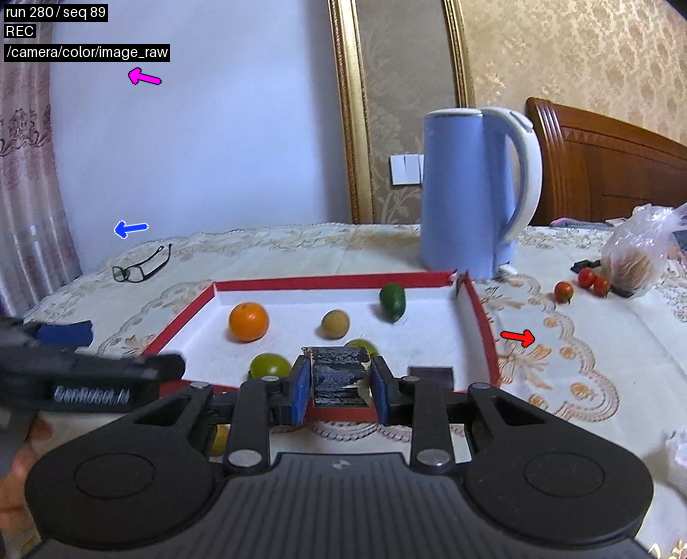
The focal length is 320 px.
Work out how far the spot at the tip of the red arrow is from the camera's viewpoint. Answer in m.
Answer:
Looks like 0.285 metres.
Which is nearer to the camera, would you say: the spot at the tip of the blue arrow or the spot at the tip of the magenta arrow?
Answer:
It's the spot at the tip of the magenta arrow.
